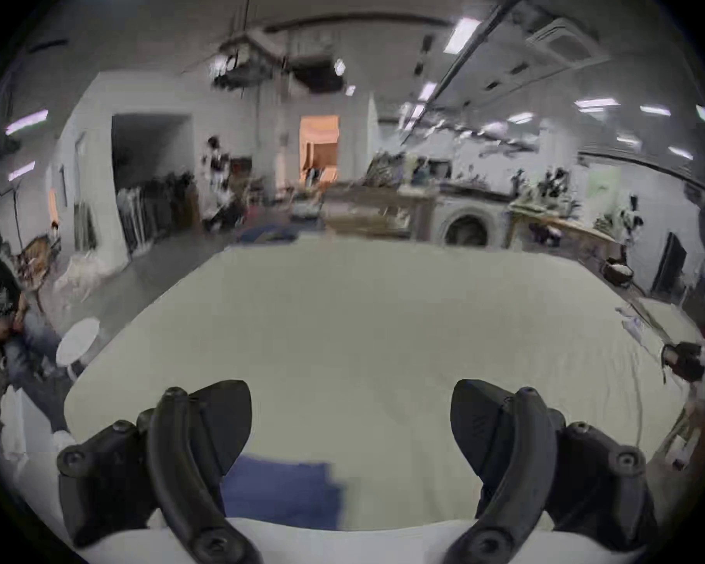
Q1. How much extra depth does the spot at pixel (386, 225) have over the spot at pixel (533, 350)? In cm, please.
A1. 138.6 centimeters

Q2. How much extra depth does the spot at pixel (253, 202) have over the spot at pixel (489, 363)? In cm, please.
A2. 354.4 centimeters

Q3. How much extra depth does the spot at pixel (294, 147) have over the spot at pixel (350, 397)? In cm, please.
A3. 512.3 centimeters

Q4. I'm wondering how far the spot at pixel (253, 202) is from the spot at pixel (489, 363). In cm, please.
A4. 454.2 centimeters

Q5. For this image, determine the depth of the spot at pixel (470, 318). In cm, please.
A5. 51.6 centimeters

Q6. need distance the spot at pixel (294, 147) to the spot at pixel (470, 318)
In cm, please.
A6. 662.6 centimeters

